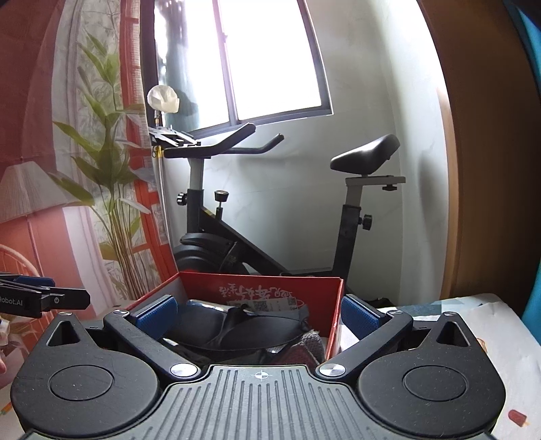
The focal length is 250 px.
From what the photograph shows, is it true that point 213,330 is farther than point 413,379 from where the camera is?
Yes

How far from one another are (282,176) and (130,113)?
69.5 centimetres

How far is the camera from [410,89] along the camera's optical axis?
23.06 inches

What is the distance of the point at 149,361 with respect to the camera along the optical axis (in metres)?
0.06

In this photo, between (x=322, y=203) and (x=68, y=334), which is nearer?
(x=68, y=334)

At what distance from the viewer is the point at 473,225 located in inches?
15.55

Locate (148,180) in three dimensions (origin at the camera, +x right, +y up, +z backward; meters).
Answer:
(-0.383, 0.191, -0.800)

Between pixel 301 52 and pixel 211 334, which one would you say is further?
pixel 301 52

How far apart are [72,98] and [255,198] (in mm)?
889

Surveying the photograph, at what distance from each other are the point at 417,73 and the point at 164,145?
86.4 centimetres

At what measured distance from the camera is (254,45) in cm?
108.2

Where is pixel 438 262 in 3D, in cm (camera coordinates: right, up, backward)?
(49.2, -7.2, -56.6)

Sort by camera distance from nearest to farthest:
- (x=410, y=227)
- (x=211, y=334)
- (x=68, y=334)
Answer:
(x=68, y=334) < (x=211, y=334) < (x=410, y=227)

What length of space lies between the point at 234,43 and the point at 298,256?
1.22 metres

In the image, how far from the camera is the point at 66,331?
72 millimetres

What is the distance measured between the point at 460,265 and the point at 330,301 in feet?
1.14

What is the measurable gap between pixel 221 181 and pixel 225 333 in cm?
99.4

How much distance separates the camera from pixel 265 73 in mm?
1127

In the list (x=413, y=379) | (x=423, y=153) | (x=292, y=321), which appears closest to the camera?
(x=413, y=379)

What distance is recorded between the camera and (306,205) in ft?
3.65

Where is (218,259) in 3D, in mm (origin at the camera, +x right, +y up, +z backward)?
(-161, -93, -970)

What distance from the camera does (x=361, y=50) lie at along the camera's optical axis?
82.2cm

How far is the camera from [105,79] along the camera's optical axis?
22.47 inches
